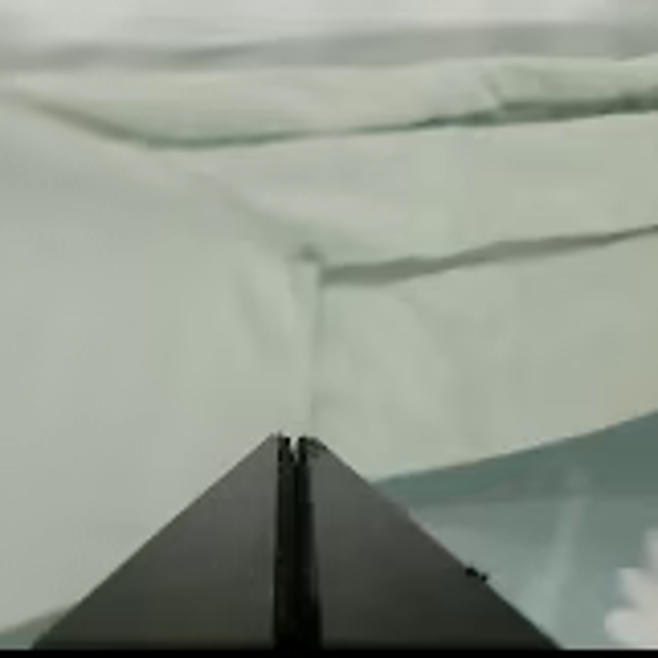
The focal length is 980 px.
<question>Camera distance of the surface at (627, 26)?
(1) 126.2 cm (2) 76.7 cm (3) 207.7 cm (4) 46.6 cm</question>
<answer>(4)</answer>
